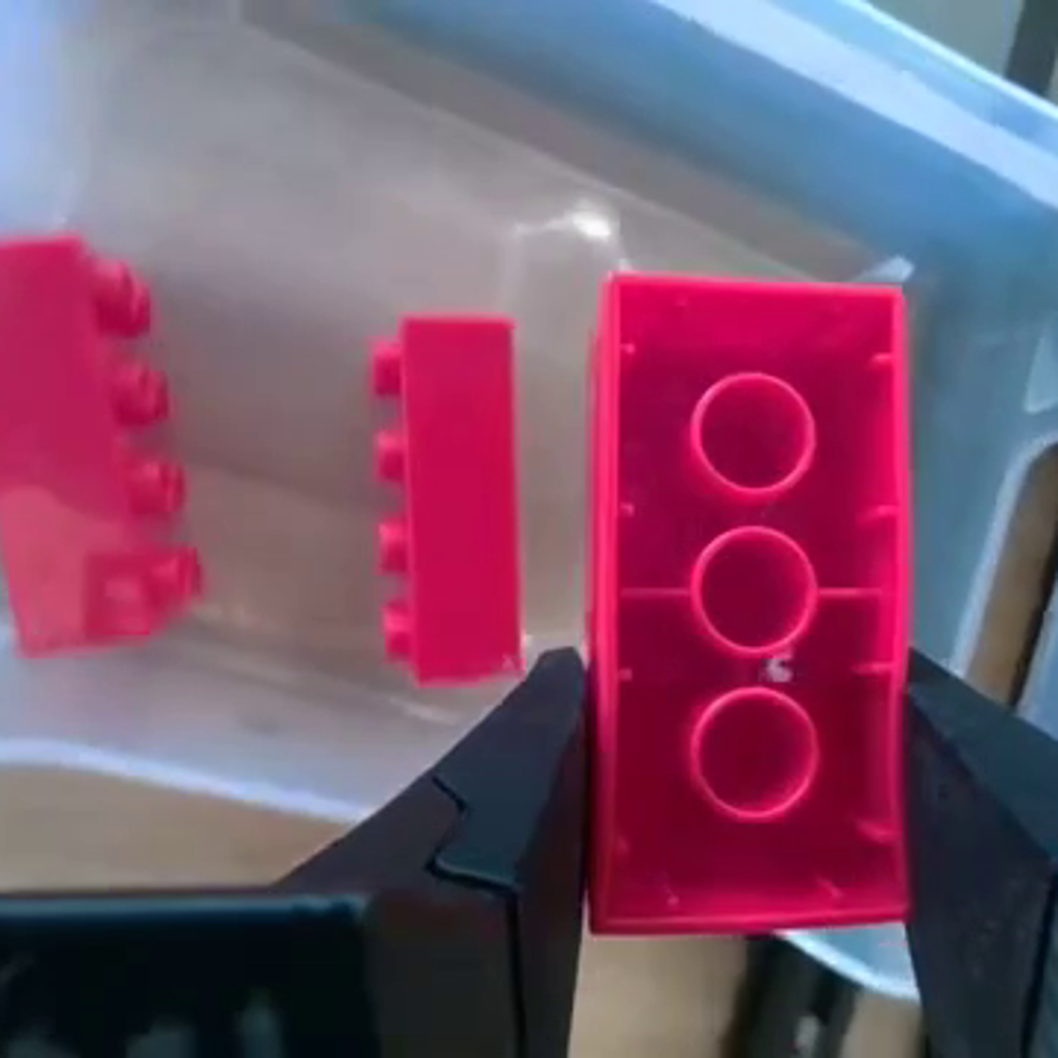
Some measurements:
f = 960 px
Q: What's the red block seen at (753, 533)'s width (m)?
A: 0.029 meters.
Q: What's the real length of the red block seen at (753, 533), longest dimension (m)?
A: 0.059 meters.
